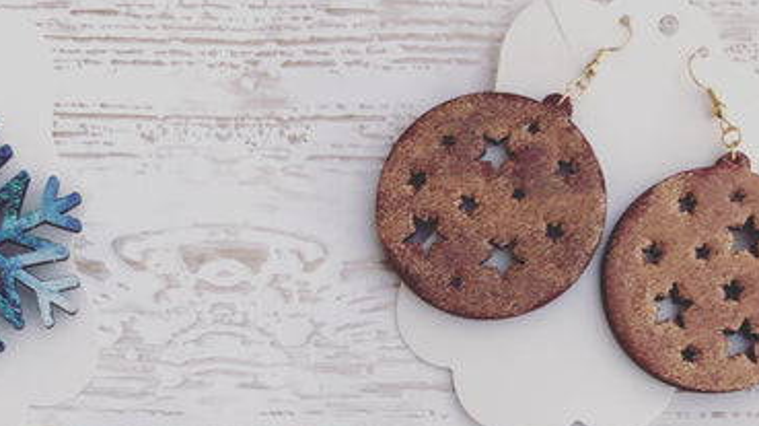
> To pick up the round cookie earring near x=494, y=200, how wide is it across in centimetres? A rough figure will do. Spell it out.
four centimetres
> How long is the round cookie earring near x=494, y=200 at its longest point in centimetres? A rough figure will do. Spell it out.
seven centimetres
